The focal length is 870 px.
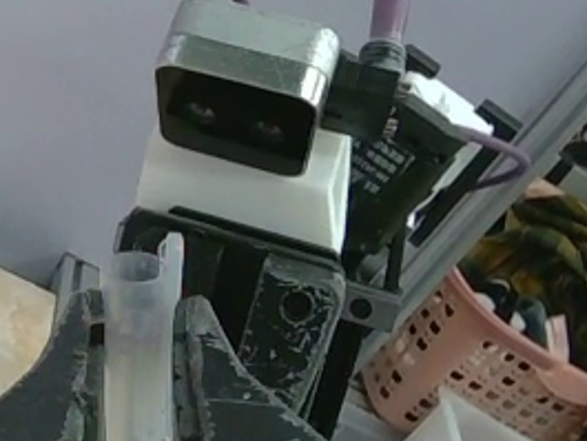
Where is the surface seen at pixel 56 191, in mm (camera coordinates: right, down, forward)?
(-218, -26, 776)

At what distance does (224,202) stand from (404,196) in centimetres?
8.6

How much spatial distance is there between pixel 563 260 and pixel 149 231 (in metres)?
0.837

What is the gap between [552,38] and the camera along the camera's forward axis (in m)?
0.784

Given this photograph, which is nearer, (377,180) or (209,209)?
(209,209)

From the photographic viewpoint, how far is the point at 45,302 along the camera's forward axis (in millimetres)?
742

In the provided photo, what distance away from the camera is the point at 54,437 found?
0.084 m

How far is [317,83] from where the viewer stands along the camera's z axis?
21.0 centimetres

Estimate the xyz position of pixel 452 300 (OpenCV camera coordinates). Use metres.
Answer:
(0.154, 0.079, 0.899)

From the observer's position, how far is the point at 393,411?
3.089ft

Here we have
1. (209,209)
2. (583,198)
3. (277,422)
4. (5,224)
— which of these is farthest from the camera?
(583,198)

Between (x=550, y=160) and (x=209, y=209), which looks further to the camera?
(x=550, y=160)

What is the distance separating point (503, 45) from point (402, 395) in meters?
0.372

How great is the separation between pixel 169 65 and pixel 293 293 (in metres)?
0.065

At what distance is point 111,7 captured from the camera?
0.701 m

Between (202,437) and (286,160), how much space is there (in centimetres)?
14.8

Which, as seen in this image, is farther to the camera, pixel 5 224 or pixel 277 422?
pixel 5 224

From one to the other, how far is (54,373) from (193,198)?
0.456 feet

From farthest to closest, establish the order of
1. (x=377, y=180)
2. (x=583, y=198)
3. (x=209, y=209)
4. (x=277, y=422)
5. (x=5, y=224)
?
1. (x=583, y=198)
2. (x=5, y=224)
3. (x=377, y=180)
4. (x=209, y=209)
5. (x=277, y=422)

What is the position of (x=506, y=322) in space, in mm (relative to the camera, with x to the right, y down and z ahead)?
(212, 103, 933)

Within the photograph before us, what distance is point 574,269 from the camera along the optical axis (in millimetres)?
985

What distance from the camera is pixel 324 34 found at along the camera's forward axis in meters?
0.216

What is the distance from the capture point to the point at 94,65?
2.372ft
